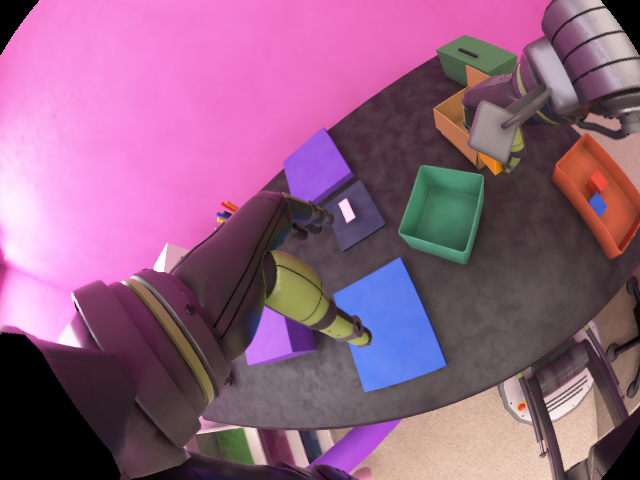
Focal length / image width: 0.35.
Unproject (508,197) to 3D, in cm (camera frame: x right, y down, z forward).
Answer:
(38.6, -8.7, 33.5)

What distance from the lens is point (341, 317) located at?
132mm

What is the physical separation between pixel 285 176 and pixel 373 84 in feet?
2.06

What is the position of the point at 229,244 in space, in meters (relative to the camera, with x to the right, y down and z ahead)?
(-0.037, 0.002, 0.086)

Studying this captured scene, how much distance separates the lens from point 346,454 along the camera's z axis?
0.59 meters

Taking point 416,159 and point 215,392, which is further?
point 416,159

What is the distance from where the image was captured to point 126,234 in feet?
3.70

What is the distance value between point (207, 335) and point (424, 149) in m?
0.59

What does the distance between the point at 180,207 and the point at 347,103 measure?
1.09 meters

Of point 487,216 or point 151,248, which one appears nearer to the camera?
point 487,216

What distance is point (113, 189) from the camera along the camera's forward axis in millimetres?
846

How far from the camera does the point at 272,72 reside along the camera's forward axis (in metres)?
0.72

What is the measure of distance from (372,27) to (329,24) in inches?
7.47

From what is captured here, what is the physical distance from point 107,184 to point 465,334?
159.7 cm

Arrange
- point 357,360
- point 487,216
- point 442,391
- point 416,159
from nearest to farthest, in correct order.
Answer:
point 442,391 < point 487,216 < point 357,360 < point 416,159

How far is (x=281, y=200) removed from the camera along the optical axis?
13.3 cm

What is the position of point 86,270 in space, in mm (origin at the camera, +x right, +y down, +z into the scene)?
(-2131, 278, 1210)

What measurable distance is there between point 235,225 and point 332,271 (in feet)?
1.54

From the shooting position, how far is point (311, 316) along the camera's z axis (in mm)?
112

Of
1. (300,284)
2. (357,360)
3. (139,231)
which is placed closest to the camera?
(300,284)

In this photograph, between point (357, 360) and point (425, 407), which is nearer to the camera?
point (425, 407)

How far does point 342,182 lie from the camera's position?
0.62 m

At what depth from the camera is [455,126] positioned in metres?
0.36
